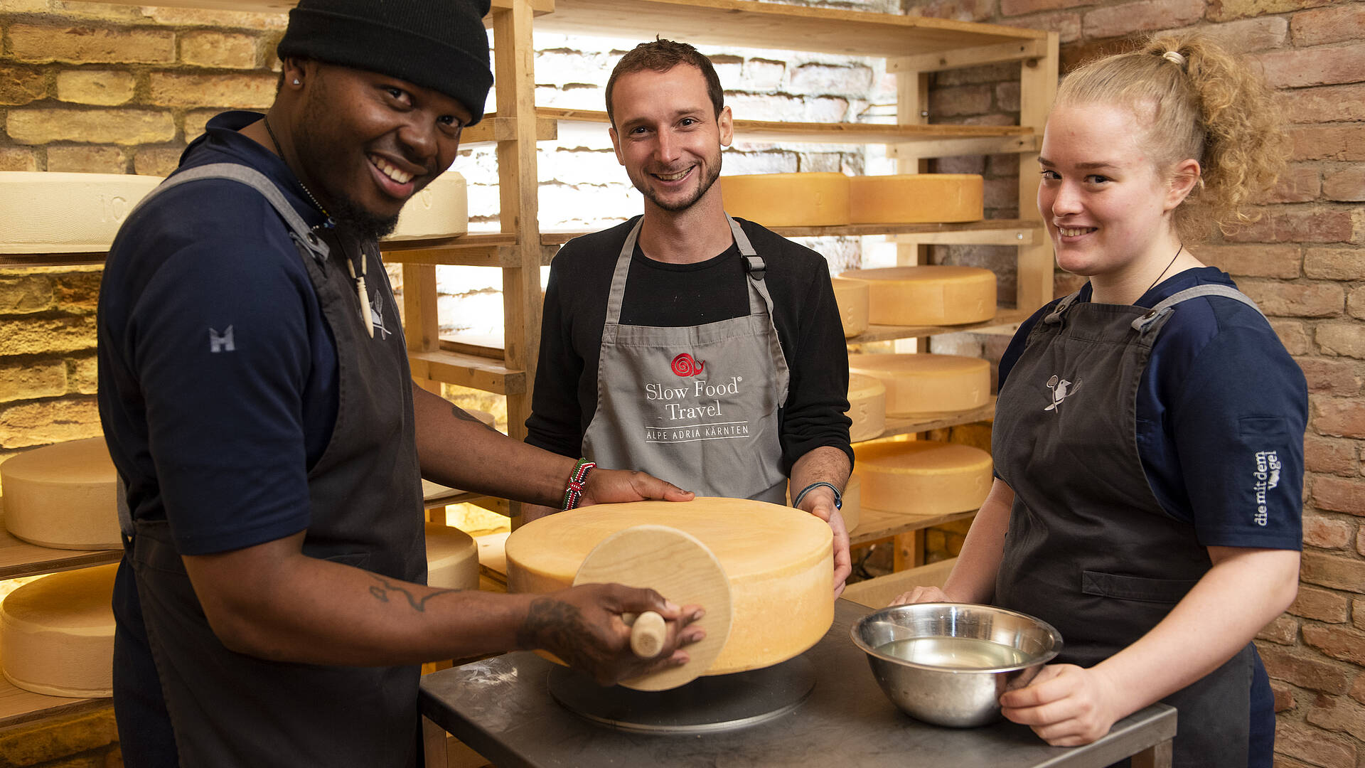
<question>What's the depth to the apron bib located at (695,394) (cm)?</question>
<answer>256.1 centimetres</answer>
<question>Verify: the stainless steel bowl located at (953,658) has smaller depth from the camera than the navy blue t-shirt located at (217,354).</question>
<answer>no</answer>
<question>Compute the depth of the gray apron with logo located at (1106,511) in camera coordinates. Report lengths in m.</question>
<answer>1.969 metres</answer>
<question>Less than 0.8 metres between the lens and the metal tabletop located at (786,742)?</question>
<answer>no</answer>
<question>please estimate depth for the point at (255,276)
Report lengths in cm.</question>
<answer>162.0 centimetres</answer>
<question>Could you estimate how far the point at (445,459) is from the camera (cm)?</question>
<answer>219.4 centimetres</answer>
